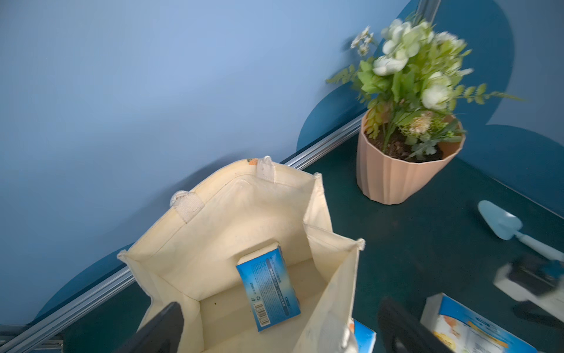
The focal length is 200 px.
Behind the spot at pixel column 239, row 16, at a greater camera distance, sits the spot at pixel column 386, row 195, by 193 mm.
Comparing the spot at pixel column 493, row 145 with the spot at pixel column 506, row 315, the nearer to the camera is the spot at pixel column 506, row 315.
The distance between the camera and the spot at pixel column 378, row 299 comes out to 425 mm.
From the lens, the spot at pixel column 204, row 268 is about 382 mm away.
From the spot at pixel column 239, row 16 to the spot at pixel column 204, row 268 it is 411 mm.
